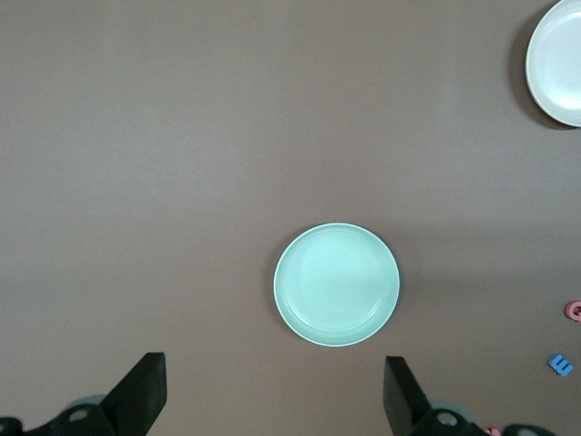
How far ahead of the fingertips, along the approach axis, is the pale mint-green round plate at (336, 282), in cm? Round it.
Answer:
Still 44 cm.
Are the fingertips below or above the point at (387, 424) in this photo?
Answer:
In the photo, the fingertips are above the point at (387, 424).
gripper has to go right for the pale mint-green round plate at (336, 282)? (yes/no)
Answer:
yes
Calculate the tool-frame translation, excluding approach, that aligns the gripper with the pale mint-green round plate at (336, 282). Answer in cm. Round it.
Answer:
It's 7 cm to the right and 5 cm down in the gripper's frame.
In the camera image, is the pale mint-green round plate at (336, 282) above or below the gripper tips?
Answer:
The pale mint-green round plate at (336, 282) appears above the gripper tips in the camera image.
